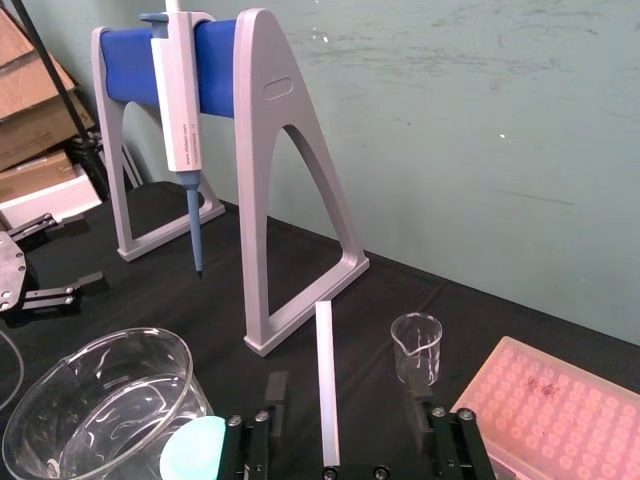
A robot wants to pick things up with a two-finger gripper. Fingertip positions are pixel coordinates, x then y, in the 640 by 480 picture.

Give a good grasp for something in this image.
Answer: [[288, 405], [380, 345]]

